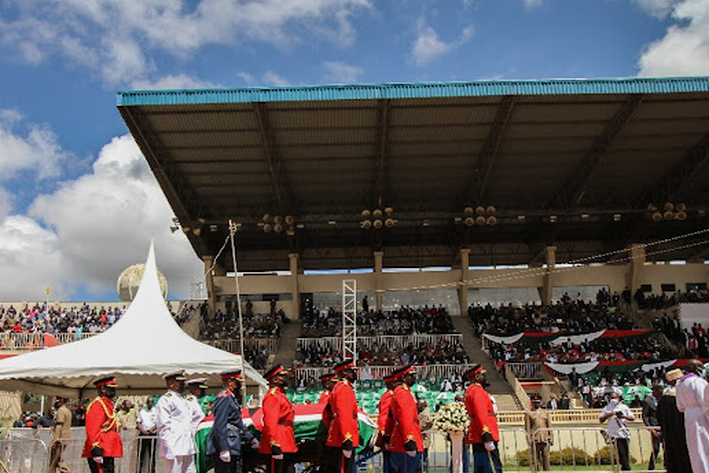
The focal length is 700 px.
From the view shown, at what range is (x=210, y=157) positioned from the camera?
1216 inches

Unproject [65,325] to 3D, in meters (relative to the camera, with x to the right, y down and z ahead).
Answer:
(-14.27, 4.38, 34.27)

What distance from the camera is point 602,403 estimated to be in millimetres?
24470

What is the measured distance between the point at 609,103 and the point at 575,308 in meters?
12.1

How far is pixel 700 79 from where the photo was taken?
87.7 ft

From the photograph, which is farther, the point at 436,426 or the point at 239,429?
the point at 436,426

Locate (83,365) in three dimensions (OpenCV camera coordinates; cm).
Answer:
(-573, 271, 1460)

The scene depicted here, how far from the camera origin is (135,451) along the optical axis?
13638 millimetres

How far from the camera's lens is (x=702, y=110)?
2851 centimetres

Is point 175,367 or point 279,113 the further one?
point 279,113

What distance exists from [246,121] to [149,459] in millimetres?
17302

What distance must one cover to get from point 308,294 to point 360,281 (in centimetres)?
307

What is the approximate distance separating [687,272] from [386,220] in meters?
18.1

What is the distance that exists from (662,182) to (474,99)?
12.7m

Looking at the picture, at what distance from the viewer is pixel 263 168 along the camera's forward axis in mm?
31949

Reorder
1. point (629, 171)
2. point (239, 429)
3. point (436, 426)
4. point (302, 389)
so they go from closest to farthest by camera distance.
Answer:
point (239, 429), point (436, 426), point (302, 389), point (629, 171)

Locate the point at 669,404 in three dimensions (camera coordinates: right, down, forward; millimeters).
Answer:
(4424, 2361, 9712)

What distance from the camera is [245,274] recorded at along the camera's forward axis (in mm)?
41695

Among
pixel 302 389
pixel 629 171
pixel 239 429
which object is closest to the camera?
pixel 239 429

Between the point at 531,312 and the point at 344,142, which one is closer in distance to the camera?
the point at 344,142

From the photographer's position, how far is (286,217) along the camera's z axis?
34.0m

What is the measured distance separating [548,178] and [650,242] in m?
9.81

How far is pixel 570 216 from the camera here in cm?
3464
